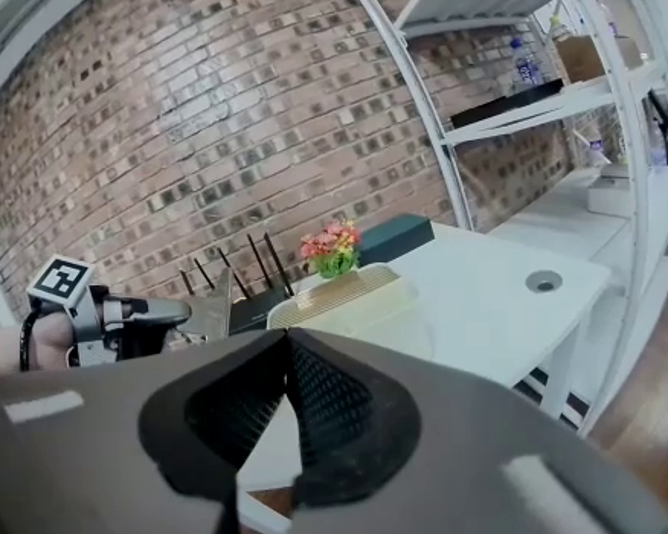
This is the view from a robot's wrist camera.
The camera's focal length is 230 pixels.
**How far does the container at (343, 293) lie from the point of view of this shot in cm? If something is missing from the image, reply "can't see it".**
About 35.4 centimetres

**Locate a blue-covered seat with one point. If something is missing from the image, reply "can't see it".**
can't see it

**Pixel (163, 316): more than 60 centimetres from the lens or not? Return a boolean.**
False

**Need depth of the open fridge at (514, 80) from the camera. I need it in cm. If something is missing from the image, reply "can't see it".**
can't see it

